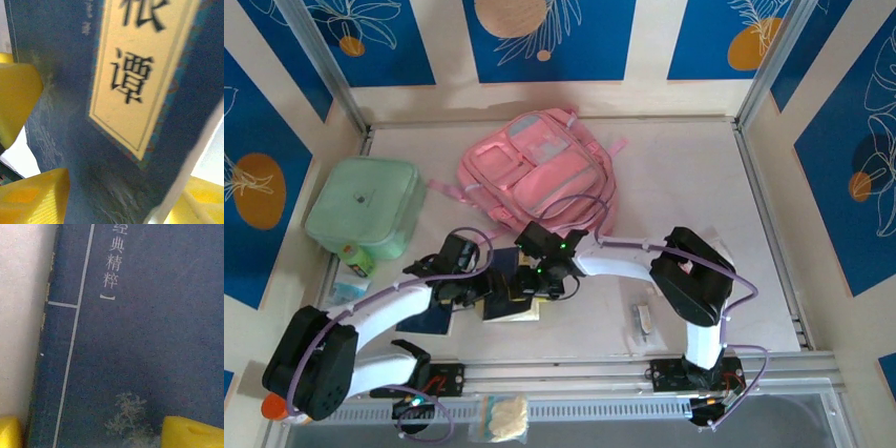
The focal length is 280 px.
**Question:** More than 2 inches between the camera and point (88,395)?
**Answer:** Yes.

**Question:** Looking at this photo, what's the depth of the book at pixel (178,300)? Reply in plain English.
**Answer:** Judging by eye, the book at pixel (178,300) is 4 inches from the camera.

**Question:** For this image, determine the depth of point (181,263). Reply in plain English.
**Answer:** The distance from the camera to point (181,263) is 4 inches.

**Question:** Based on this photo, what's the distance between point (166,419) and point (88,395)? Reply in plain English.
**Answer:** Point (166,419) and point (88,395) sit about 1 inch from each other.

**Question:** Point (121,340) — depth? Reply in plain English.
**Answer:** The distance between the lens and point (121,340) is 3 inches.

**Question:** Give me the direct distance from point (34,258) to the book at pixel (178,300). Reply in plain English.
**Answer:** The Euclidean distance from point (34,258) to the book at pixel (178,300) measures 2 inches.

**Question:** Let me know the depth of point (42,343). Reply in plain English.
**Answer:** In camera coordinates, point (42,343) has a depth of 3 inches.

